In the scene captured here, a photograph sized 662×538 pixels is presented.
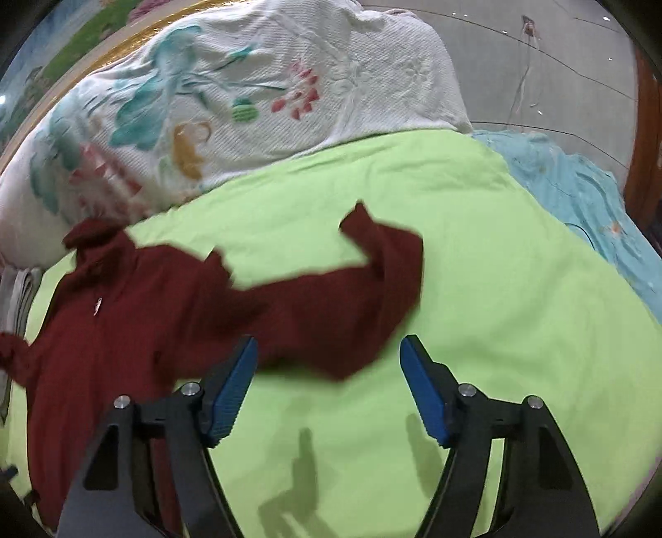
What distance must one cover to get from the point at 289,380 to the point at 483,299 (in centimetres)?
18.2

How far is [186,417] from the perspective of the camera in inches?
2.39

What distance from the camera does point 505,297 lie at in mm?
193

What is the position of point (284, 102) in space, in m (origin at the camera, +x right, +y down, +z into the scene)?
(-0.089, -0.351, 0.437)

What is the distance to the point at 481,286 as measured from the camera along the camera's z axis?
0.680 ft

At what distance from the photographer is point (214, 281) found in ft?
0.813

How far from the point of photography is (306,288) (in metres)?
0.233

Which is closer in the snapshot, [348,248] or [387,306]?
[387,306]

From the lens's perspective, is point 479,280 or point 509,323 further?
point 479,280

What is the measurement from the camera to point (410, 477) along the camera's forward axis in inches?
4.81

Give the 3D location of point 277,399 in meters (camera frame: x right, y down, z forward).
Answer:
(-0.039, 0.100, 0.181)

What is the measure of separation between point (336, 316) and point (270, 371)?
0.241 ft

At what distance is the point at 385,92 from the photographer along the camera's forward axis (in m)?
0.458

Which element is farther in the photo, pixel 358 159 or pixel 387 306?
pixel 358 159

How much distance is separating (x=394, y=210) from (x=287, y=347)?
22.4cm

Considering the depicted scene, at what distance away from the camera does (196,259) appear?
30.7 centimetres

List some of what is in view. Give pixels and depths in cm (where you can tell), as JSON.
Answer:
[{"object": "sweater", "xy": [123, 323], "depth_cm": 25.7}, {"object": "light blue cloth", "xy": [579, 198]}, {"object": "floral quilt", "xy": [248, 103], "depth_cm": 42.0}]

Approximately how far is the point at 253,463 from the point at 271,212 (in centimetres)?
31.5
